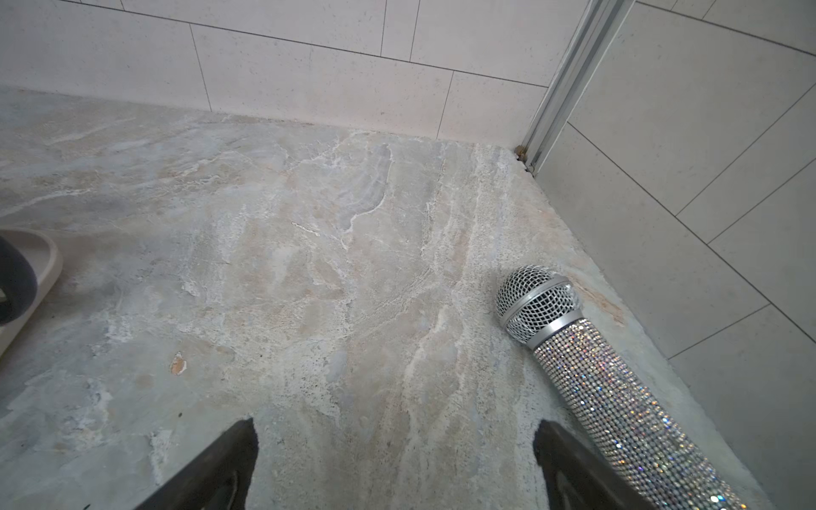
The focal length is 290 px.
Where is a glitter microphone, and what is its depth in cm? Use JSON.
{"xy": [641, 441], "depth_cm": 14.3}
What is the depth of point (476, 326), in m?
0.209
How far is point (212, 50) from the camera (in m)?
0.331
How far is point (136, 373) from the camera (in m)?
0.155
